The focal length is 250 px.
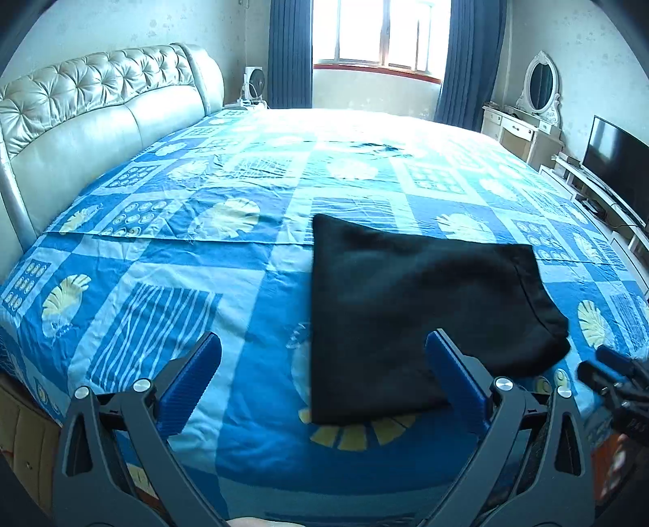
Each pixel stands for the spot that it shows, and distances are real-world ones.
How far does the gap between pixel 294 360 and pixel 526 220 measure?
0.598 metres

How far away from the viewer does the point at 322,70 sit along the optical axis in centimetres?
231.4

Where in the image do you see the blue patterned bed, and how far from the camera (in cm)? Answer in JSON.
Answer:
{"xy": [170, 283], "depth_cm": 28.2}

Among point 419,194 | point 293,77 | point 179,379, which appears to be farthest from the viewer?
point 293,77

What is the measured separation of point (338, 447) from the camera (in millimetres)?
158

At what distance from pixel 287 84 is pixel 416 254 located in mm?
2919

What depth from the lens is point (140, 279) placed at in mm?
283

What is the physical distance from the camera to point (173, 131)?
95.2 cm

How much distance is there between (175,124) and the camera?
0.945 metres

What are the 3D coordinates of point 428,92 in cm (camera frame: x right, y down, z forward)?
(130.3, -210.4, 236.9)

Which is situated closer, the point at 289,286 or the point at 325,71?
the point at 289,286

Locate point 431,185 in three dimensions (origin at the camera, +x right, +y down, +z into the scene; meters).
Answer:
(0.256, -0.182, 0.535)

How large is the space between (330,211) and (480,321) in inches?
11.63

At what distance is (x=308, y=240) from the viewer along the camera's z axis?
35.5cm

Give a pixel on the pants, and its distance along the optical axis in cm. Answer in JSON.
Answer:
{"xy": [426, 316], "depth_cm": 20.7}

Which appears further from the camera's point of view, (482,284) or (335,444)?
(482,284)

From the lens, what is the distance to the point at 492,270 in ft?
0.798

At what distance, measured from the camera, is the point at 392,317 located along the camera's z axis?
205 mm

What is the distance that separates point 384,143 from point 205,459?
35.18 inches
